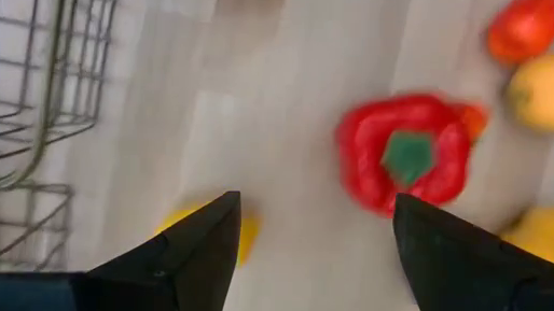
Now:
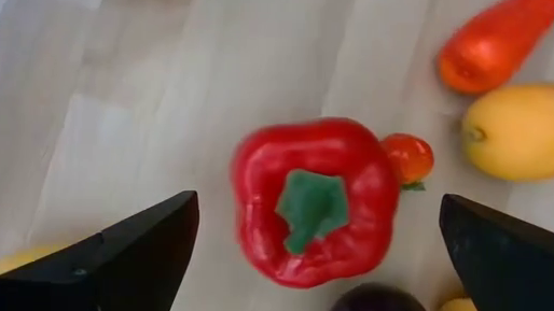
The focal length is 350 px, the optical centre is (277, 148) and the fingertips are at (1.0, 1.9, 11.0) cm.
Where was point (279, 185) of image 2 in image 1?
[382, 145]
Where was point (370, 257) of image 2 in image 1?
[452, 191]
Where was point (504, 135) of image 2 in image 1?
[546, 96]
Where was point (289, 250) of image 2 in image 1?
[396, 189]
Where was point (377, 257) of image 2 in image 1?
[458, 191]
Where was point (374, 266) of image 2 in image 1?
[455, 197]
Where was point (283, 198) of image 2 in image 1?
[386, 154]
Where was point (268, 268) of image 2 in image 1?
[377, 204]
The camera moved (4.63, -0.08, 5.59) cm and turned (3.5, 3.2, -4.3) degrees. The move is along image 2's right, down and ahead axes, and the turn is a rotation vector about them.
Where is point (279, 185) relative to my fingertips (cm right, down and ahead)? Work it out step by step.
Same point in image 1: (382, 145)
Lens distortion: small
Without the rotation = (382, 145) rotated by (-3.5, -3.2, 4.3) degrees = (360, 173)
Disparity in x = 360 - 279 = 81 px
Pixels from centre = 360 - 277 = 83 px
Depth = (focal length · move right - pixels from centre · move ahead) / disparity = (350 · 4.63 - 83 · 5.59) / 81 = (1620.5 - 463.97) / 81 = 1156.53 / 81 = 14.3 cm
Right of the camera = (x - centre x) · depth / focal length = (279 - 277) · 14.3 / 350 = 0.1 cm
Down from the camera = (y - centre y) · depth / focal length = (185 - 148) · 14.3 / 350 = 1.5 cm
Offset = (right, down, depth) - fingertips = (0.1, 1.5, 14.3) - (1.0, 1.9, 11.0) = (-0.9, -0.4, 3.3) cm
Between the fingers? no
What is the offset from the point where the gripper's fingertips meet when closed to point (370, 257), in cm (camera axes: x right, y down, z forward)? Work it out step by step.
Same point in image 1: (452, 191)
Lens distortion: small
Without the rotation = (452, 191) rotated by (-3.5, -3.2, 4.3) degrees = (425, 224)
Disparity in x = 425 - 370 = 55 px
Pixels from centre = 425 - 277 = 148 px
Depth = (focal length · move right - pixels from centre · move ahead) / disparity = (350 · 4.63 - 148 · 5.59) / 55 = (1620.5 - 827.32) / 55 = 793.18 / 55 = 14.4 cm
Right of the camera = (x - centre x) · depth / focal length = (370 - 277) · 14.4 / 350 = 3.8 cm
Down from the camera = (y - centre y) · depth / focal length = (257 - 148) · 14.4 / 350 = 4.5 cm
Offset = (right, down, depth) - fingertips = (3.8, 4.5, 14.4) - (1.0, 1.9, 11.0) = (2.8, 2.6, 3.4) cm
Between the fingers? no
